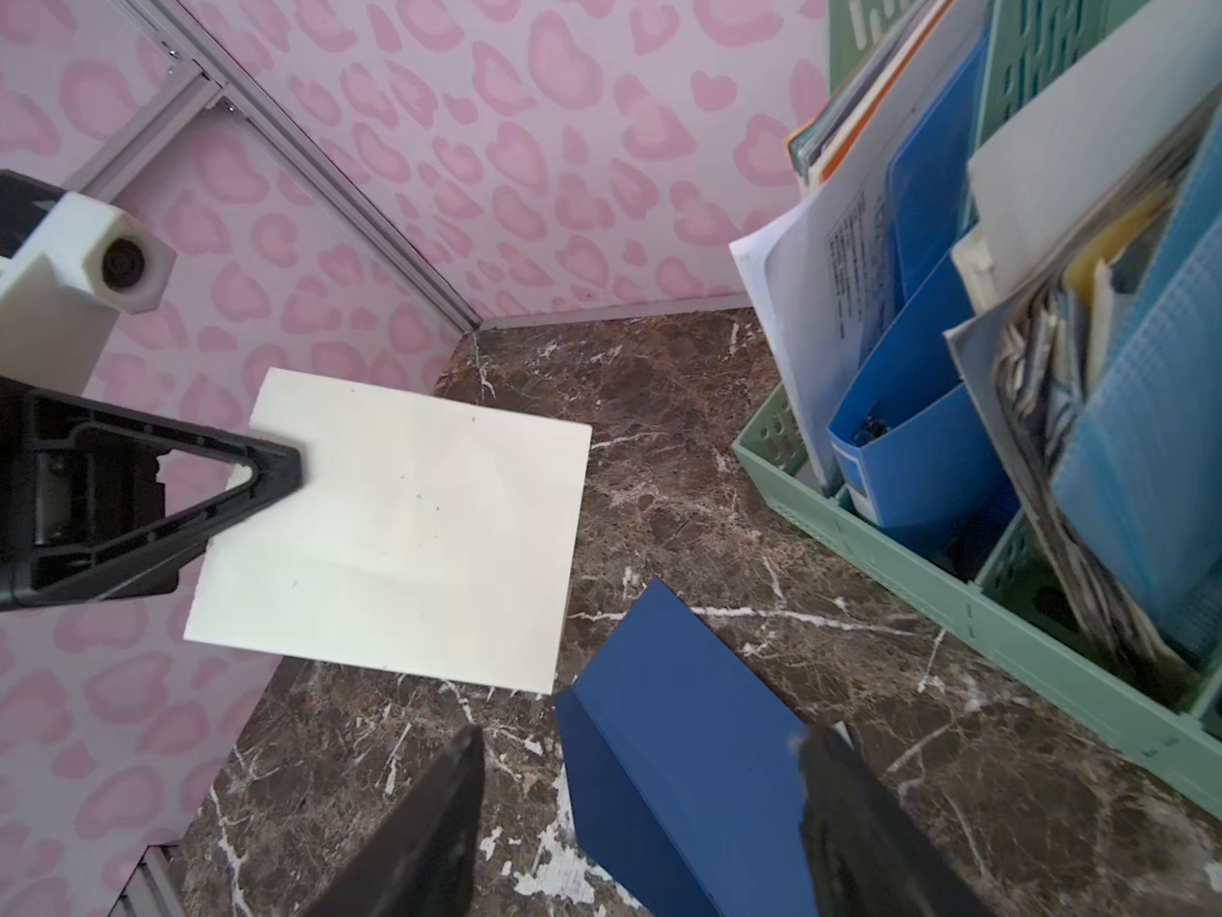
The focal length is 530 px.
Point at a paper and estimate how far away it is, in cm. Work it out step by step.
Location: (406, 568)
Opposite edges: (266, 510), (570, 562)
Size in the image = √((570 - 266)² + (562 - 510)²) = 308 px
Real size ≈ 11.2 cm
Distance from the camera = focal length × real size / size in the image = 530 × 11.2 / 308 = 19.3 cm
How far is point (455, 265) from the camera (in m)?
0.764
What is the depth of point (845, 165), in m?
0.190
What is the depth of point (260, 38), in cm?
54.8
